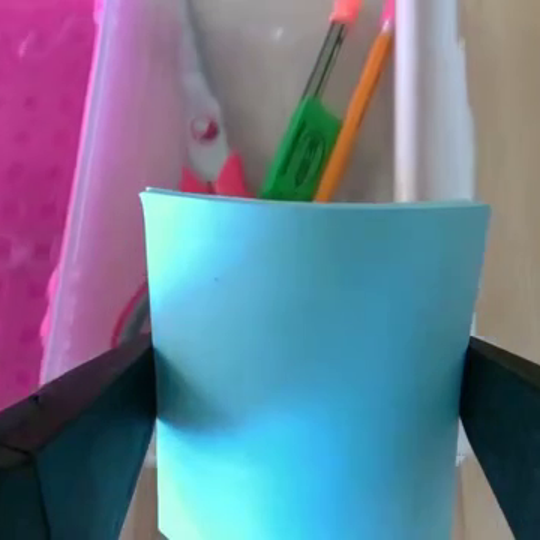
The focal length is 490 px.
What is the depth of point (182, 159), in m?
0.190
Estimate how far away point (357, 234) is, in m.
0.076
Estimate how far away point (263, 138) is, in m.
0.193
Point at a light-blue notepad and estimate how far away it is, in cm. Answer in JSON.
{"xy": [314, 294], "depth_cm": 7.8}
